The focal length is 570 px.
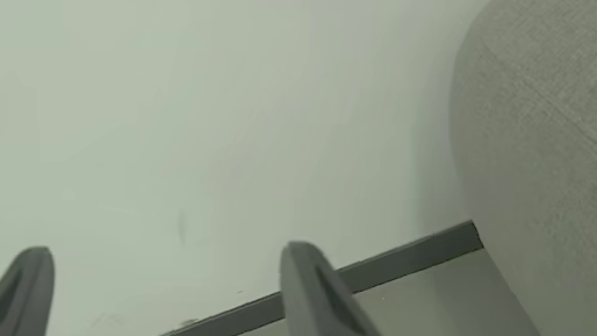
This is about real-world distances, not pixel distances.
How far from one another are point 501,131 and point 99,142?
356 mm

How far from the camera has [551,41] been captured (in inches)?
15.02

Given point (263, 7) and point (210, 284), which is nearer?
point (263, 7)

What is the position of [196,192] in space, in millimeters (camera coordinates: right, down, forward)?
(-107, 25, 621)

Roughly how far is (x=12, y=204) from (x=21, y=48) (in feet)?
0.608

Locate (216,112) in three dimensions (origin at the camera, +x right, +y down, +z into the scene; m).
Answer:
(-0.078, -0.055, 0.572)

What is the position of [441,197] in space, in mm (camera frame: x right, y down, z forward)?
(148, 33, 676)

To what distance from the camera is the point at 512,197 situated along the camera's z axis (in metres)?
0.411

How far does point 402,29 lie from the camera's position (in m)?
0.558

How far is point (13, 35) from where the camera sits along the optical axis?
49.1cm

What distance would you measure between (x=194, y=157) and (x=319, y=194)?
0.470ft

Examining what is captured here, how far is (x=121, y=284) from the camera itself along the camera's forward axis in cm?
68.1

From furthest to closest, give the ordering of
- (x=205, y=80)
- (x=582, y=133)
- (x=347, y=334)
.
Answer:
1. (x=205, y=80)
2. (x=582, y=133)
3. (x=347, y=334)

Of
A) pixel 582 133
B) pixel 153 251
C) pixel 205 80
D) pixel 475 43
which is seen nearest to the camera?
pixel 582 133

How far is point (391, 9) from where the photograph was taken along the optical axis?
544 millimetres

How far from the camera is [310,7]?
53.1cm

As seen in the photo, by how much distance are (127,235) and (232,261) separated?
131 mm

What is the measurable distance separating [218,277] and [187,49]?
294 mm

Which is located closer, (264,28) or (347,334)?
(347,334)

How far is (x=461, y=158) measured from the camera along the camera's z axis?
51.9 centimetres

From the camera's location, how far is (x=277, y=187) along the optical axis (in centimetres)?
63.6

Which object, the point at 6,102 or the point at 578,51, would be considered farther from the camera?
the point at 6,102

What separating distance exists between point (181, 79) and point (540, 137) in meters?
0.304
